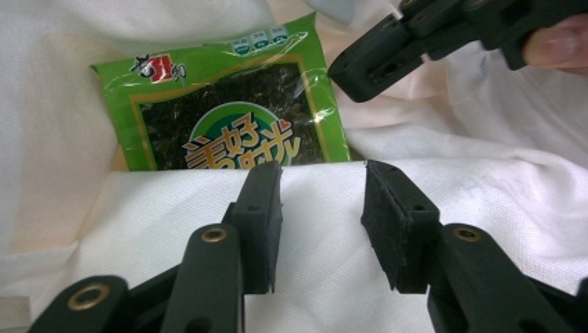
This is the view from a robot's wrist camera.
**Question:** Depth order question: does the point at column 200, row 90 come after the point at column 458, row 120 going away from the camera? Return a boolean.
**Answer:** false

**Question:** Give me the range from the camera to the point at column 340, row 28.
**Answer:** about 17.1 cm

**Question:** Give me the range from the camera to the point at column 276, row 143.
**Answer:** about 15.7 cm

**Question:** I'd like to know the distance between the point at column 104, row 246 and the point at column 156, row 260.
**Answer:** about 2.2 cm

**Question:** Estimate how far from the lens the point at column 104, row 246 is.
**Answer:** about 11.3 cm

